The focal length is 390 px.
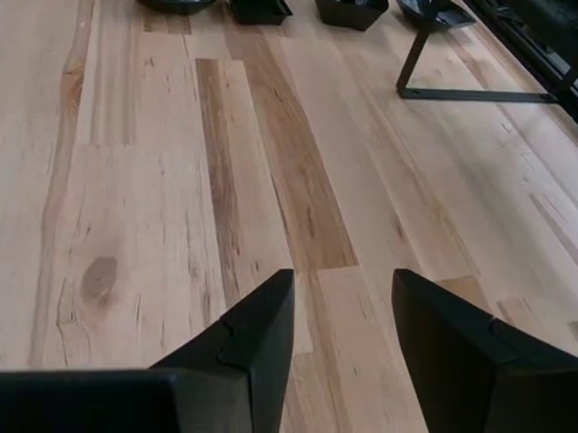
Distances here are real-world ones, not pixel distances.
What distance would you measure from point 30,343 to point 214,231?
0.11 m

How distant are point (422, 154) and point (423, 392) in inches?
11.22

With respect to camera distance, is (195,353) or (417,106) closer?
(195,353)

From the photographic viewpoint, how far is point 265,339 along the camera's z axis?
0.07 metres

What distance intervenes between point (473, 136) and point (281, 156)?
0.643ft

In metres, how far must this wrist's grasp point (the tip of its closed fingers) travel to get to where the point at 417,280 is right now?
0.02

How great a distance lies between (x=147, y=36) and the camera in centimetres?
37.4

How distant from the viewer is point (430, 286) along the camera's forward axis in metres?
0.09

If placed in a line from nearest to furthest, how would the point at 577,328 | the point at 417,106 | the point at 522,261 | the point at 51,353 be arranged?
the point at 51,353, the point at 577,328, the point at 522,261, the point at 417,106

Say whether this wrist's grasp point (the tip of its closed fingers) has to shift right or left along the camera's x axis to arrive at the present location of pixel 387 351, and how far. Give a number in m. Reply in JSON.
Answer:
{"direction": "right", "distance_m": 0.039}

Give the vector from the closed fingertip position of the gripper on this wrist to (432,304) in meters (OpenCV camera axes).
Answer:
(0.012, -0.002, -0.028)

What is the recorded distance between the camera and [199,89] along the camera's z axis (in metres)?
0.34

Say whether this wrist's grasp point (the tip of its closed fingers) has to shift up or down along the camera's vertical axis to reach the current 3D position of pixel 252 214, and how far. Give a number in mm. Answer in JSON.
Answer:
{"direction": "up", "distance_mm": 21}

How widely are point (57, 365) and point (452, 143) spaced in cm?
33.8

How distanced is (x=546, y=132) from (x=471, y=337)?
1.387 feet

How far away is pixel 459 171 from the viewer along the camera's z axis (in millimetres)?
334

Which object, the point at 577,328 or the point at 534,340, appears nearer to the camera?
the point at 534,340

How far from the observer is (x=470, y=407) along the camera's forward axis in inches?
2.52

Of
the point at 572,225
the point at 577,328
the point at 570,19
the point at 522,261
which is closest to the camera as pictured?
the point at 570,19

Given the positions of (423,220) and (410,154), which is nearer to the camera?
(423,220)

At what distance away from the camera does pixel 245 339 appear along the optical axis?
68 millimetres

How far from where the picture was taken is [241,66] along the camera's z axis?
0.37 m

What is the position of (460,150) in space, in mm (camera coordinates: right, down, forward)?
(158, -60, 352)

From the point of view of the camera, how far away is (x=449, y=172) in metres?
0.33

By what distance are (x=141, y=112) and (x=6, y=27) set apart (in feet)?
0.49

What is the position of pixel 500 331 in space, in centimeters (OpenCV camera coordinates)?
(3.8, 2.1, 6.7)

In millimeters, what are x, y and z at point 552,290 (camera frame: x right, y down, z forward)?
(190, 54, 271)
